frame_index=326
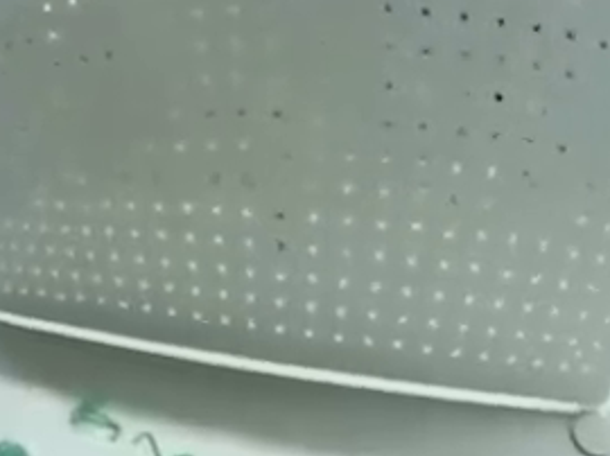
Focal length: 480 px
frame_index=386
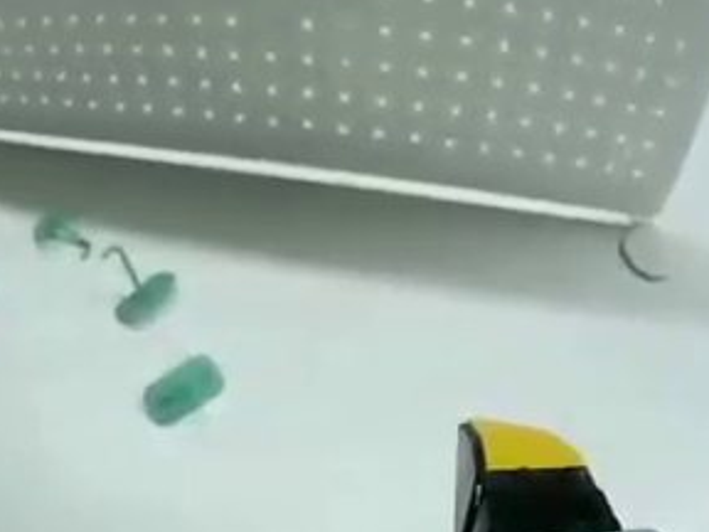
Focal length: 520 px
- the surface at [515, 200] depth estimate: 39 cm
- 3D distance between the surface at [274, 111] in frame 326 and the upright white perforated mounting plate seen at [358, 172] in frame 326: 7 cm
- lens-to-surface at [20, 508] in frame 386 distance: 21 cm
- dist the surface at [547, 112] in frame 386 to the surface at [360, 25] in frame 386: 14 cm
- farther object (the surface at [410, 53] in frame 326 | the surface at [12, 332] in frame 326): The surface at [12, 332] in frame 326
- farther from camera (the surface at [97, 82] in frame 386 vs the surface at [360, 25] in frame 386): The surface at [97, 82] in frame 386
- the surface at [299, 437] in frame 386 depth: 26 cm
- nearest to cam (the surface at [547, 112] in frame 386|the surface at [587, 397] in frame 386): The surface at [587, 397] in frame 386
